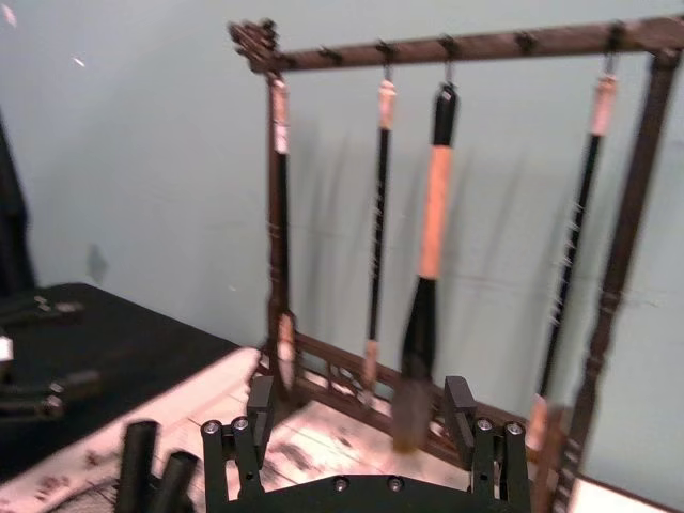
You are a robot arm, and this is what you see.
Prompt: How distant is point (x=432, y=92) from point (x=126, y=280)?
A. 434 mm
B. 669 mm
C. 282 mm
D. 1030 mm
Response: B. 669 mm

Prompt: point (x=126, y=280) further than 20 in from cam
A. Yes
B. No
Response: A. Yes

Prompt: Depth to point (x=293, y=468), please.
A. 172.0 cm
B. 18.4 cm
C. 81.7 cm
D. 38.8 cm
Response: D. 38.8 cm

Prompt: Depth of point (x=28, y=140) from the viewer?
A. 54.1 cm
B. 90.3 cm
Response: B. 90.3 cm

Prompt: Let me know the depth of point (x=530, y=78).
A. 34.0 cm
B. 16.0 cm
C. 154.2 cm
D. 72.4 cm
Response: A. 34.0 cm

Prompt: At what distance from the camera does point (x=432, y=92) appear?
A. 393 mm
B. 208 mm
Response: A. 393 mm

